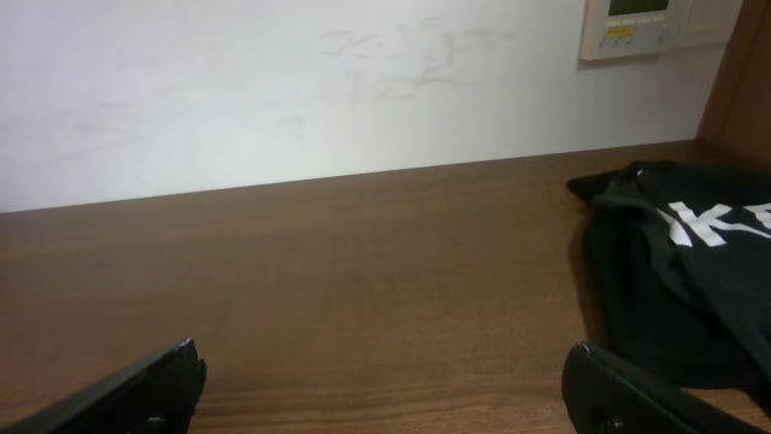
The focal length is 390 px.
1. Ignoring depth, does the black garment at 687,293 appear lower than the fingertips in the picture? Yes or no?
No.
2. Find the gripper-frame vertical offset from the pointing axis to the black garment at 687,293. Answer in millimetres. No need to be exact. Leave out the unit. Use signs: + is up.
-119
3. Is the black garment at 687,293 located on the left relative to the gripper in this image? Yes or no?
No.
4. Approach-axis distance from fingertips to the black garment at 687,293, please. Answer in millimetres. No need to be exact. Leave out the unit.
194
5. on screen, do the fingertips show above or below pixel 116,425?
Above.
